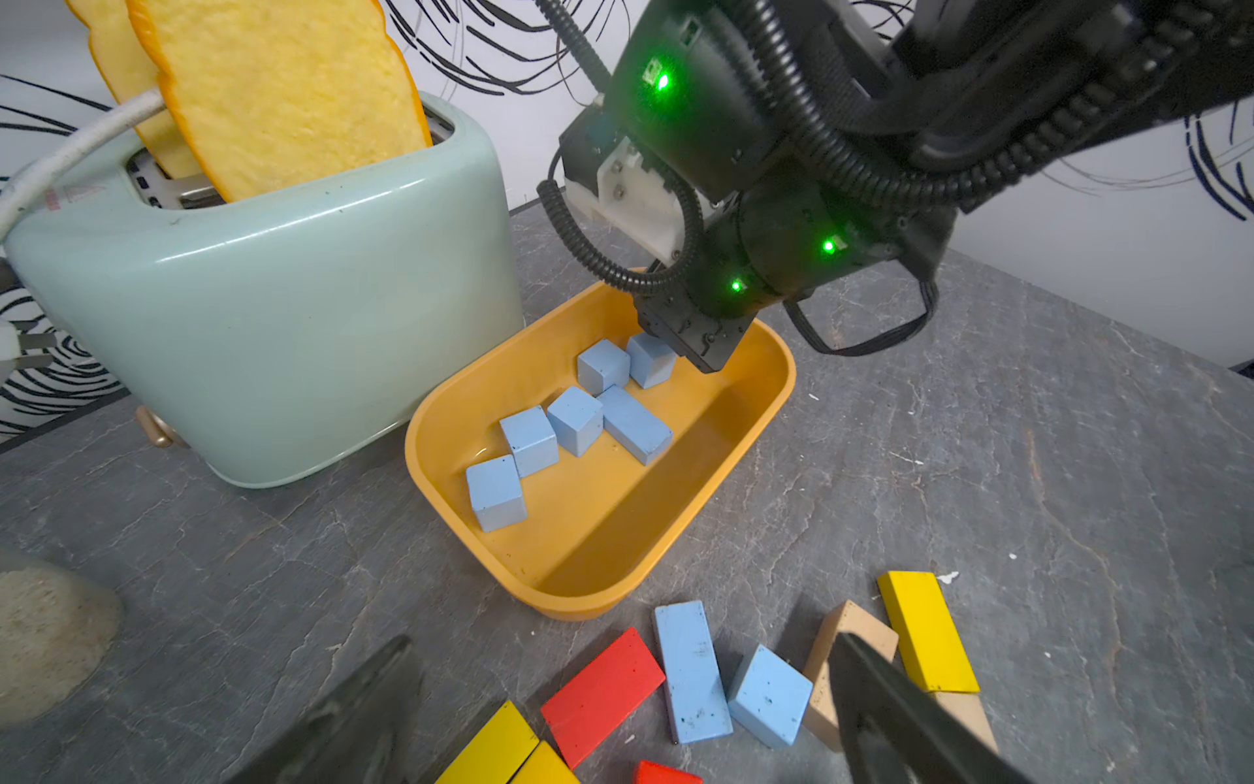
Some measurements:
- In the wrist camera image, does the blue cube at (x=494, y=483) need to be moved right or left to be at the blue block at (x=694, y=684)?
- Right
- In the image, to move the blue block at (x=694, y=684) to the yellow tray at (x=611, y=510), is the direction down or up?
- Up
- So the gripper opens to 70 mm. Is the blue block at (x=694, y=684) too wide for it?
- No
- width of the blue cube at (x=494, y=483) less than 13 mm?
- No
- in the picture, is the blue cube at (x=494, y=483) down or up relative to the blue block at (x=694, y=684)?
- Up
